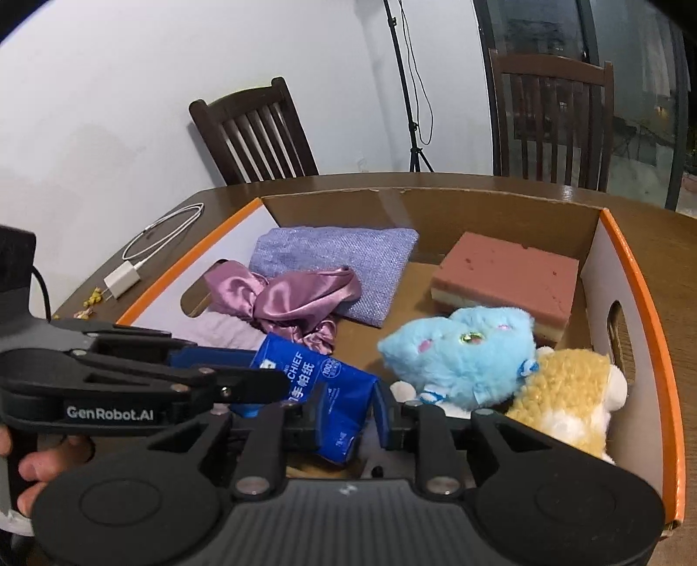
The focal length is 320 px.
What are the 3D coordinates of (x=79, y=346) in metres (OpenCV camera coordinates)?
(-0.133, 0.017, 0.116)

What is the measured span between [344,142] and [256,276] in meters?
1.298

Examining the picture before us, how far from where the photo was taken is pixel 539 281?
18.7cm

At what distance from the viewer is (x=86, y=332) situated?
0.453 ft

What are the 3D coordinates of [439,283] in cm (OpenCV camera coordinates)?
(5.9, -2.0, 21.2)

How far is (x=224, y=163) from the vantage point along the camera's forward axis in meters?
0.706

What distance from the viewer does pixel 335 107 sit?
119.7 centimetres

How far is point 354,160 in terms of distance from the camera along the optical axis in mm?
1412

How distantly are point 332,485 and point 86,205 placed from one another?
0.739 meters

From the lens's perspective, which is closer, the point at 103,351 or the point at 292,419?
the point at 292,419

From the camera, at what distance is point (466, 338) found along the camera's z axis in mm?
149

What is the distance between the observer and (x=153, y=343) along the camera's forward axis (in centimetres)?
15.3

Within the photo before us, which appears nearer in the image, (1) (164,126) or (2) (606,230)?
(2) (606,230)

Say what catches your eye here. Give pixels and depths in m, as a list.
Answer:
- pink sponge block [505, 274]: 0.199 m
- yellow plush toy [566, 396]: 0.107 m
- blue plush toy [461, 357]: 0.141 m

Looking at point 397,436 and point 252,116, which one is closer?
point 397,436

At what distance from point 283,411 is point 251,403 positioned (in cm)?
6.1

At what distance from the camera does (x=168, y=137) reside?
0.612 metres

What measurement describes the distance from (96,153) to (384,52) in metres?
1.498
